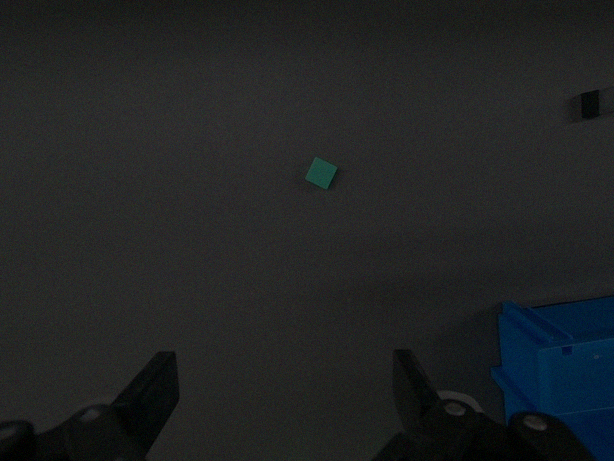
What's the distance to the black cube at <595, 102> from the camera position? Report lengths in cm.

51.3

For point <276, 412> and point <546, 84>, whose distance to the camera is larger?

point <276, 412>

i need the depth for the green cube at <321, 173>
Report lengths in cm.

54.5

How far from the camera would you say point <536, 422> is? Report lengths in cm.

9.5

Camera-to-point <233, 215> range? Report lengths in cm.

58.4

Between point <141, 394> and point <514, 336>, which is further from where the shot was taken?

point <514, 336>

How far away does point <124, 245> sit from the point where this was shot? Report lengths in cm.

59.7

